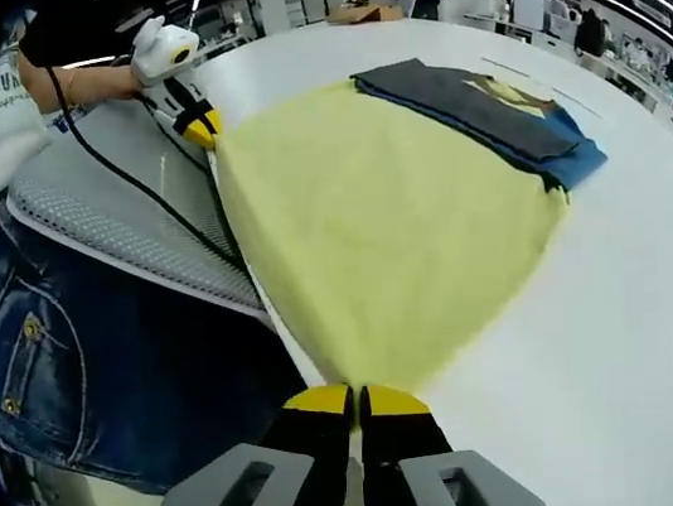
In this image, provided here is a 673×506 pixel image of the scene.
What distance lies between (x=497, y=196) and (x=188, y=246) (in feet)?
0.686

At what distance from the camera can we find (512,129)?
0.669 ft

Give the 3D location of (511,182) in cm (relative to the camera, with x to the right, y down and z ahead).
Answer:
(13.2, -5.5, 16.7)

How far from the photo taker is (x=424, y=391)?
104 mm

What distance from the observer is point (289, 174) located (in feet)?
0.712

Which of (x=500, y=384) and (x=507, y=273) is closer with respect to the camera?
(x=500, y=384)

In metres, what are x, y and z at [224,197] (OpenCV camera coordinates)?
(-0.101, -0.050, 0.225)

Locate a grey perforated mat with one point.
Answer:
(102, 210)

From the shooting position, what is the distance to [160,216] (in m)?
0.148

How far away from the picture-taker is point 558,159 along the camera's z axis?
16.6cm

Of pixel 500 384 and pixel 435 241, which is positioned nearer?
pixel 500 384

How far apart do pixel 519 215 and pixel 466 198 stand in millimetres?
39

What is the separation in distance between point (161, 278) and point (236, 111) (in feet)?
1.113

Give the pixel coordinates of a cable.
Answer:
[151, 193]

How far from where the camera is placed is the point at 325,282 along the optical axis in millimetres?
148

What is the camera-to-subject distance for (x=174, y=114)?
0.248m

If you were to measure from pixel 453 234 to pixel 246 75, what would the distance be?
62.8 cm

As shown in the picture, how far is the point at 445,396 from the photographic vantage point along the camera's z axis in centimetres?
10.3

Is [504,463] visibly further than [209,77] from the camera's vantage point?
No
